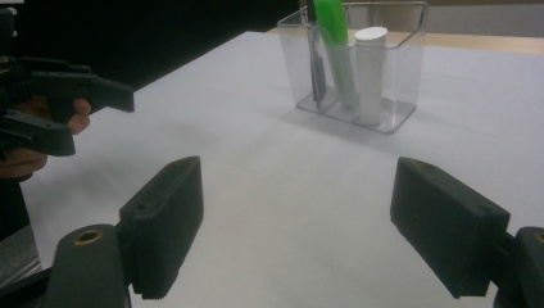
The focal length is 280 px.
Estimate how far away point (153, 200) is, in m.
0.067
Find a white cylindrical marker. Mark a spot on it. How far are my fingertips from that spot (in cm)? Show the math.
Where the fingertips would meet: pixel (293, 170), depth ≈ 11.2 cm
White cylindrical marker: pixel (371, 35), depth ≈ 24.9 cm
Forward = object depth - fingertip depth = 24.9 - 11.2 = 13.7 cm
Right of the fingertips ≈ 8.1 cm
Down from the fingertips ≈ -11.3 cm
Distance = sqrt(forward^2 + right^2 + down^2) = sqrt(13.7^2 + 8.1^2 + (-11.3)^2) = 19.5 cm
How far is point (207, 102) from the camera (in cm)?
41.3
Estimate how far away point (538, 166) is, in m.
0.207
